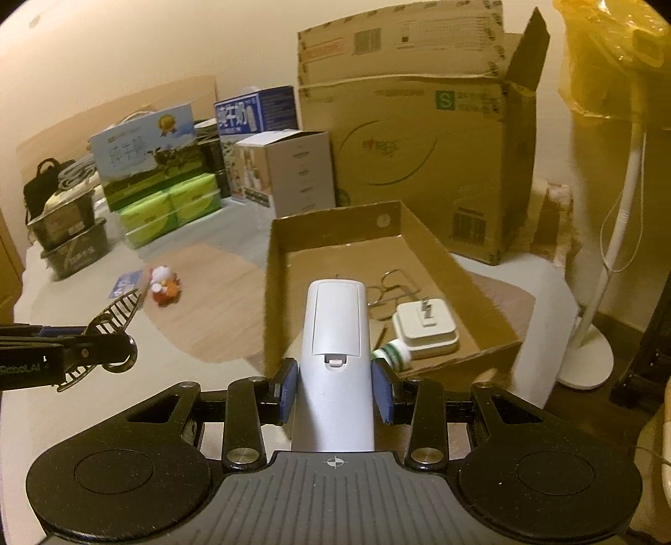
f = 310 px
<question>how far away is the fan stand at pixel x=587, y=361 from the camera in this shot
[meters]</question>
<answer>Around 0.731 meters.</answer>
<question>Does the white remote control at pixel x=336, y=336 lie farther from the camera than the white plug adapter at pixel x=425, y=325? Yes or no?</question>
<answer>no</answer>
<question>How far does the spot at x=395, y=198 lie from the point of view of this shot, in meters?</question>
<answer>Around 0.497 meters.</answer>
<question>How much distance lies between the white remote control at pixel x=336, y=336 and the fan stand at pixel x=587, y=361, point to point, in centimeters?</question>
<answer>About 100.8 centimeters.</answer>
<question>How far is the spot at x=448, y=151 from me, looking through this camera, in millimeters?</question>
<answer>Somewhere near 386 millimeters.</answer>
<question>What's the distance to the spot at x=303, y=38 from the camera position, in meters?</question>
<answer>The spot at x=303, y=38 sits about 0.449 meters away.</answer>
